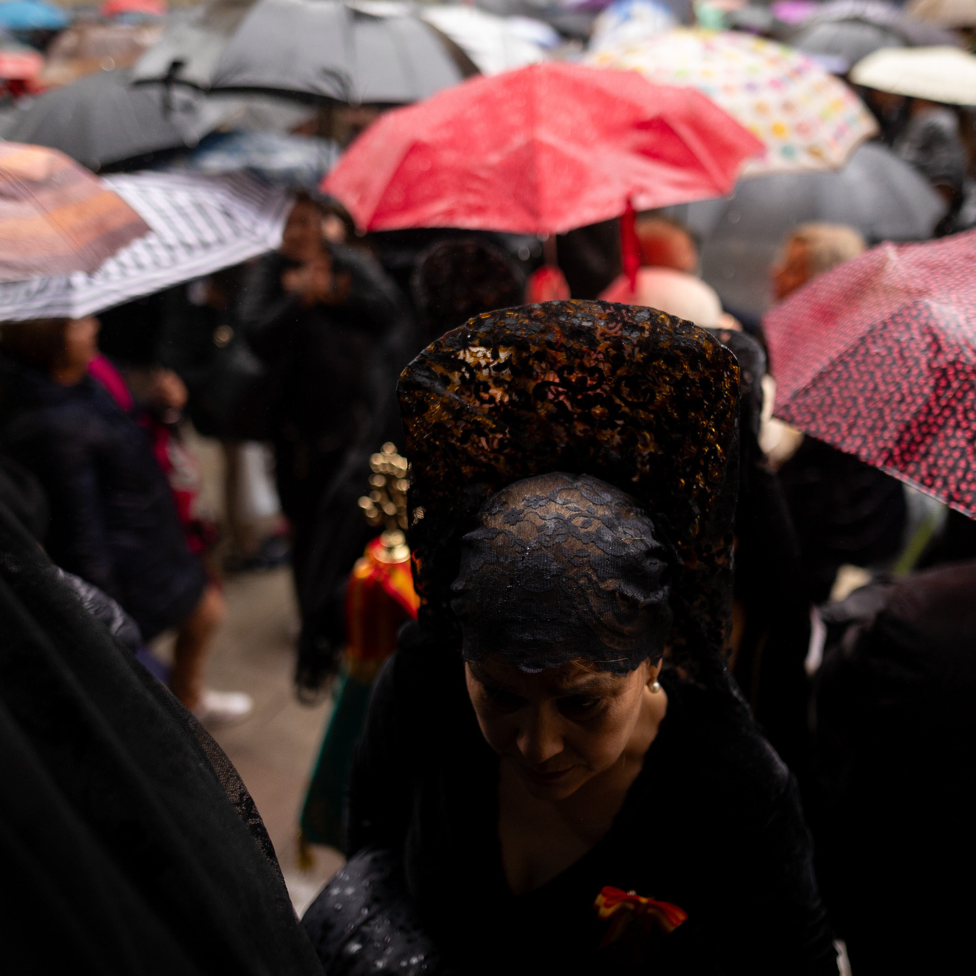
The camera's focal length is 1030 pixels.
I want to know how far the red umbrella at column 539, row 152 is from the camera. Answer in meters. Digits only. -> 2.20
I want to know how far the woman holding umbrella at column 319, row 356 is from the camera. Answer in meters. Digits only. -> 3.14
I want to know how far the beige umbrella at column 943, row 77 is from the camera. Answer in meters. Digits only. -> 4.48
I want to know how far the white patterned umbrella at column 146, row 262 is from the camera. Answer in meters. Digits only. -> 2.19
